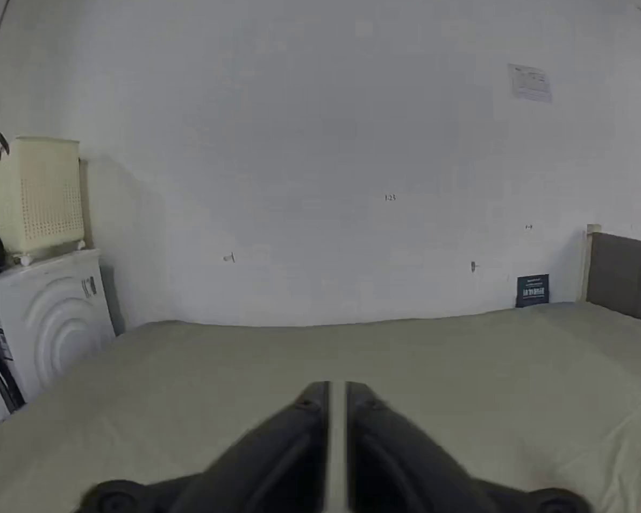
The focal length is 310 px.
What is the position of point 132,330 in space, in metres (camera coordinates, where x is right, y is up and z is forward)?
(-0.781, -0.304, 1.094)

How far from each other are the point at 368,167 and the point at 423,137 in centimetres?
24.3

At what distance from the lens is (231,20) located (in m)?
1.007

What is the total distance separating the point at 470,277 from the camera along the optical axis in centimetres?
111.6

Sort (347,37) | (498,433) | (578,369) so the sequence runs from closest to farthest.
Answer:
(498,433) → (578,369) → (347,37)

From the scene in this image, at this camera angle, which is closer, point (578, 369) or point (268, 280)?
point (578, 369)

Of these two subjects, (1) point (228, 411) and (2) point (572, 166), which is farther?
(2) point (572, 166)

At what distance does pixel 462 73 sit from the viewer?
97.8cm

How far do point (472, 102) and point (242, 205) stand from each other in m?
0.984

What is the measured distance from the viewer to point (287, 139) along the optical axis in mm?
1086

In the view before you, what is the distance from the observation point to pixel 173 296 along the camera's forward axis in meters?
1.225

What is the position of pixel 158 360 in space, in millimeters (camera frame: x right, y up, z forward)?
(-522, -329, 860)

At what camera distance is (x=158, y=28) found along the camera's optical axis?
3.362ft

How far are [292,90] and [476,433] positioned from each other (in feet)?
3.951

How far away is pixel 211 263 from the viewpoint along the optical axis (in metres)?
1.188

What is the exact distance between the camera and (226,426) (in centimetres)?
56.7

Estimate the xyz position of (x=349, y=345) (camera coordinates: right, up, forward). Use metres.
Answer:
(0.090, -0.282, 0.942)

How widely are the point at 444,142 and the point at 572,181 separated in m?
0.642

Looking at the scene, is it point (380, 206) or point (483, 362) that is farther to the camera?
point (380, 206)

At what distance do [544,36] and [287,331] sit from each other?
1.711 meters

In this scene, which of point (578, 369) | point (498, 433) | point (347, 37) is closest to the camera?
point (498, 433)

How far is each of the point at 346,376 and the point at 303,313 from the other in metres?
0.454

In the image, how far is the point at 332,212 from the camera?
111.9cm
